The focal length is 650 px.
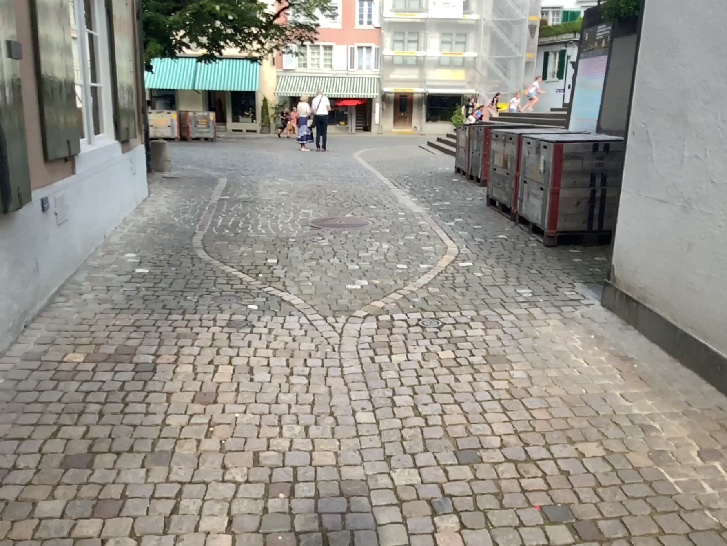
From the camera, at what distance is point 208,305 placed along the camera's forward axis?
4198 millimetres

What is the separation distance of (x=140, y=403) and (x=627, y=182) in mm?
2985

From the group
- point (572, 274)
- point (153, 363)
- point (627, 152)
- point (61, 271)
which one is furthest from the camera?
point (572, 274)

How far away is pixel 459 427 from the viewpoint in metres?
2.81

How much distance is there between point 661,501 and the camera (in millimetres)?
2321

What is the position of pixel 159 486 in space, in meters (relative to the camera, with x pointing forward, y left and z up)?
(2.34, 0.74, -0.77)

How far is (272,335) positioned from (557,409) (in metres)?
1.66

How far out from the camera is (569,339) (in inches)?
147

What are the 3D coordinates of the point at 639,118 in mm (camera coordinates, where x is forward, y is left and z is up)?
(3787, -1608, 898)

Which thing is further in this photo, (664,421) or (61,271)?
(61,271)

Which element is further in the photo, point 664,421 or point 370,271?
point 370,271

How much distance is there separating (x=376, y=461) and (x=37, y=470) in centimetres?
127

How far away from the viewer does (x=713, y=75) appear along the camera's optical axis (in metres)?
3.16

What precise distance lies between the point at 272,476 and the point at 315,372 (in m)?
0.94

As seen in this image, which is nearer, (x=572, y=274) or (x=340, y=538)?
(x=340, y=538)

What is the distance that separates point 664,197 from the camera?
11.7 ft

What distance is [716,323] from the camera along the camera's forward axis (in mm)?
3123

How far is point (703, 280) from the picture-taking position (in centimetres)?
322

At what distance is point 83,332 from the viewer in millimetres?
3650

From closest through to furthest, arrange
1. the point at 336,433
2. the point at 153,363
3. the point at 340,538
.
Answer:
1. the point at 340,538
2. the point at 336,433
3. the point at 153,363

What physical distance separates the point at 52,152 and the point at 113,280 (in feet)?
3.08

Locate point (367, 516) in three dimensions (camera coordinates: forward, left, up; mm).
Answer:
(2238, -14, -841)

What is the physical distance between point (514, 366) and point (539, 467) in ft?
3.03
